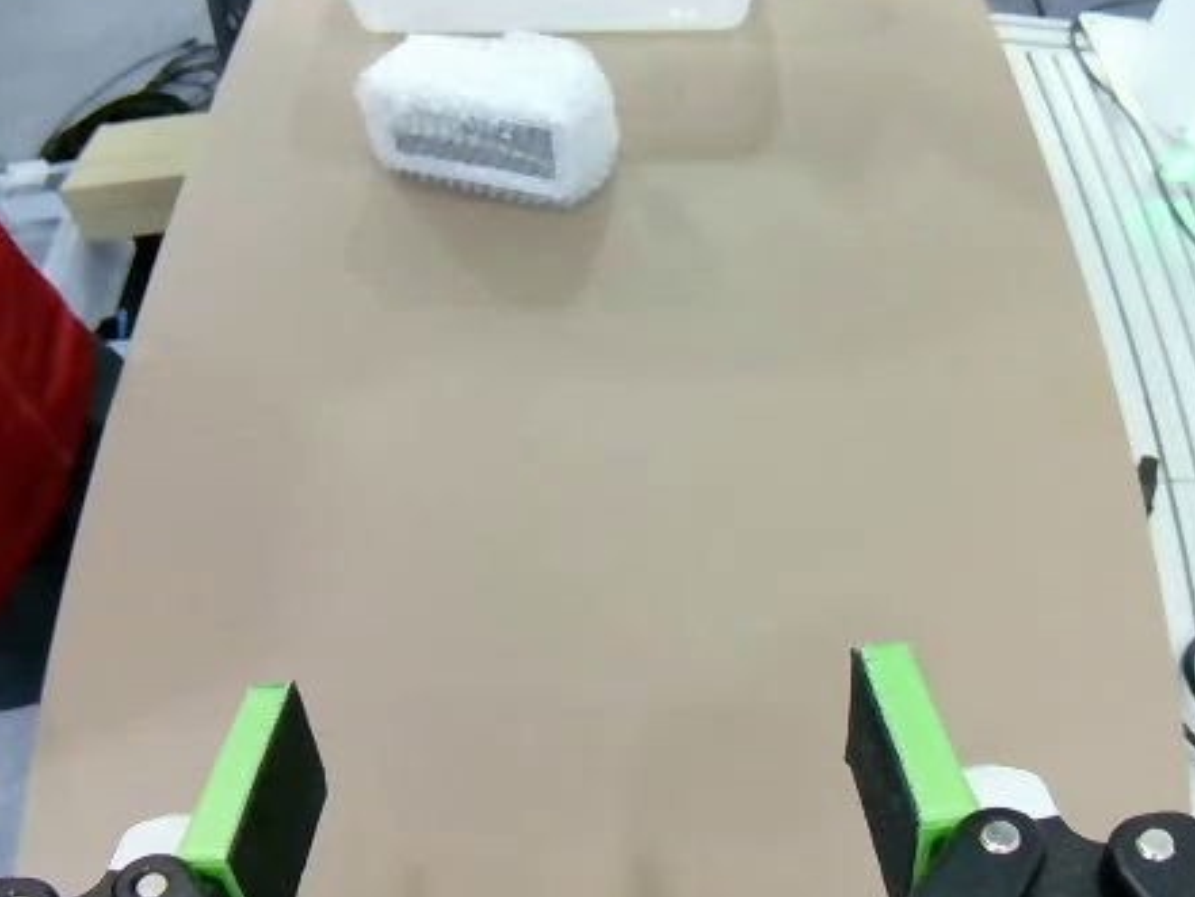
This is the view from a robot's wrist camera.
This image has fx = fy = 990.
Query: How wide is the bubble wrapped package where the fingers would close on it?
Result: Around 9.6 cm
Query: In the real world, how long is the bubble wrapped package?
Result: Around 15.1 cm
